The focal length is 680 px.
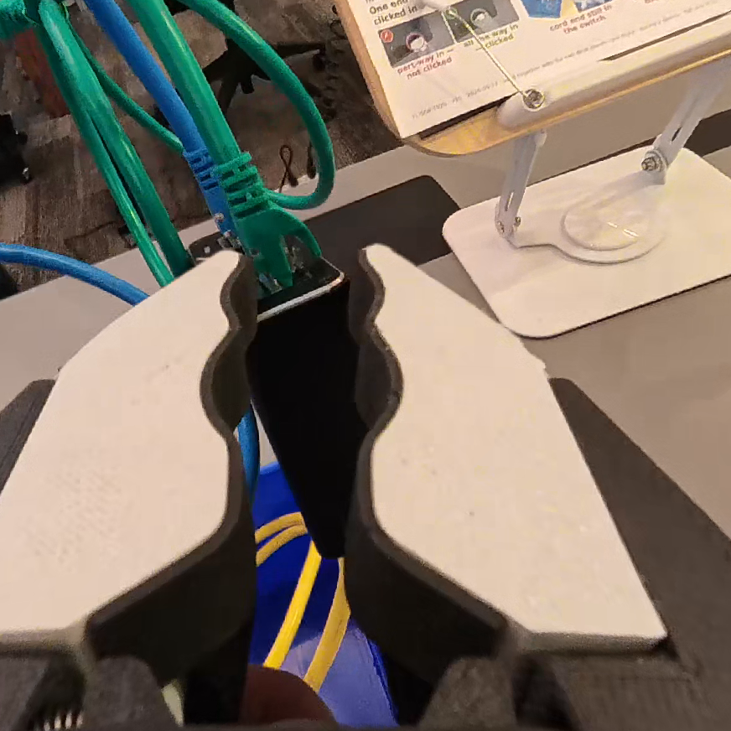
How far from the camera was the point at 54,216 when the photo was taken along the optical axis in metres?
2.038

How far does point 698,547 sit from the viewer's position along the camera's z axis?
0.076 m

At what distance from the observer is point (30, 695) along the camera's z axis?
5.8 cm

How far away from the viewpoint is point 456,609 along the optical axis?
6.8cm

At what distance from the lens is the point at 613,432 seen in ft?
0.291
